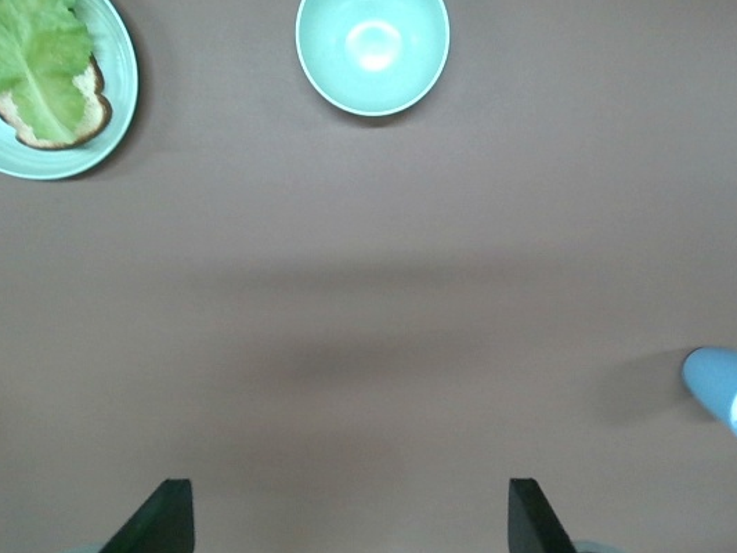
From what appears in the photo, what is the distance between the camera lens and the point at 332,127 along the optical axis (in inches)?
21.32

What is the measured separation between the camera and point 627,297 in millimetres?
582

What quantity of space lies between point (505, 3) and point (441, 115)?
0.397ft

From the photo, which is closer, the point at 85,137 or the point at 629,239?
the point at 85,137

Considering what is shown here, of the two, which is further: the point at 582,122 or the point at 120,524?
the point at 120,524

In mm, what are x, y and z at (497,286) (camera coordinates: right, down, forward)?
(140, 11, 577)

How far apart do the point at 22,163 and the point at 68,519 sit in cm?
40.6

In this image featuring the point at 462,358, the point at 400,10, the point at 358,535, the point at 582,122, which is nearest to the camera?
the point at 400,10

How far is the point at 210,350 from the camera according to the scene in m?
0.587

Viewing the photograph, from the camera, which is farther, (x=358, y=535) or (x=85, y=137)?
(x=358, y=535)

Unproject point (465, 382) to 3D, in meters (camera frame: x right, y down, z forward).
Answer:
(0.109, 0.119, 0.599)

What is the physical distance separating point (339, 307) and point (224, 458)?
22.3 cm

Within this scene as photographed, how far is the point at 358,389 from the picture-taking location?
1.965ft

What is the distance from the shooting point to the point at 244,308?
0.578 meters

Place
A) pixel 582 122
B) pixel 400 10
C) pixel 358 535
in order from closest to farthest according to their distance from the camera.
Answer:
pixel 400 10 → pixel 582 122 → pixel 358 535

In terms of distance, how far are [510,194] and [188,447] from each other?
17.88 inches

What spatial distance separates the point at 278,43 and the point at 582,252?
378 mm

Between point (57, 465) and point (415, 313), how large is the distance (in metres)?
0.443

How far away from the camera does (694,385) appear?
0.570m

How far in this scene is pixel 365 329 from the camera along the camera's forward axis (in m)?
0.585

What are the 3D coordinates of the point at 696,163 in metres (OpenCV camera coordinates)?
(0.346, -0.119, 0.553)

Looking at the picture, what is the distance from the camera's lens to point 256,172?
549mm

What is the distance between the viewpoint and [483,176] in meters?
0.553
